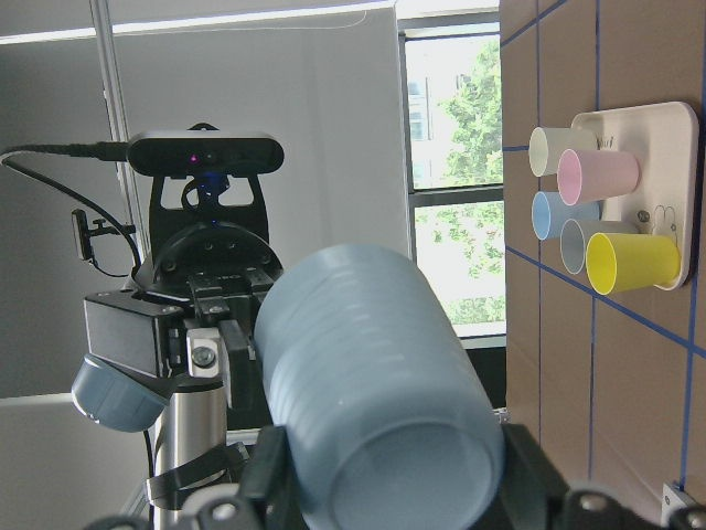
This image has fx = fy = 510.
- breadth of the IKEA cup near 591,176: 2.6 inches
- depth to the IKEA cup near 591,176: 25.8 inches
